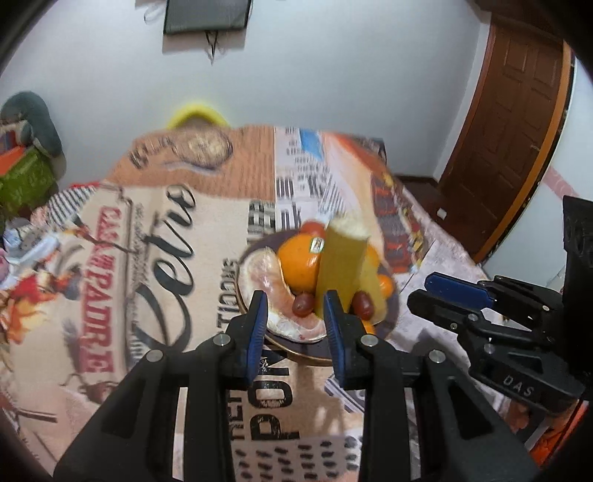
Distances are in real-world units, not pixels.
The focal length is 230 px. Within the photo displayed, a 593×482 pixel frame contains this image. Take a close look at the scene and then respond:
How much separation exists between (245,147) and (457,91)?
2.030 m

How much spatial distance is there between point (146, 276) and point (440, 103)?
6.903 ft

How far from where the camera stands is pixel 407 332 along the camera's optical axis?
0.769 ft

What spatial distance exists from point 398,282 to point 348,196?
180mm

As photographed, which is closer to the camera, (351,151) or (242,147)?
(242,147)

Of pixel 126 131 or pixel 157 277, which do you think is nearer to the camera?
pixel 157 277

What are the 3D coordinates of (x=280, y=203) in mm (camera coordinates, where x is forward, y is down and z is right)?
(373, -58, -26)

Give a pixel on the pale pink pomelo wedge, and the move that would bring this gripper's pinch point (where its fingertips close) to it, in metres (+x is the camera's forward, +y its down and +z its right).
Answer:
(274, 293), offset (0.076, 0.016, -0.020)

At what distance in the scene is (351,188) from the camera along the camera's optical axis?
1.352 ft

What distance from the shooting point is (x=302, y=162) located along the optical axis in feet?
1.479

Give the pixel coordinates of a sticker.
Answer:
(317, 245)

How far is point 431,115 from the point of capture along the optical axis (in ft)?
4.661

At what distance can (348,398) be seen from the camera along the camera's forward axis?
17.2cm

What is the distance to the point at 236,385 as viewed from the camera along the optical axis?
0.066 meters

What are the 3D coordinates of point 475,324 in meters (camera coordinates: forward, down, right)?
(0.091, 0.047, 0.099)

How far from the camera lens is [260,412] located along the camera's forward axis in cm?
15.4

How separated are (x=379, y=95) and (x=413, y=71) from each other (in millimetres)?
365

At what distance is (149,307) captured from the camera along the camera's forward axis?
0.649 feet

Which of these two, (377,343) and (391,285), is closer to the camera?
(377,343)
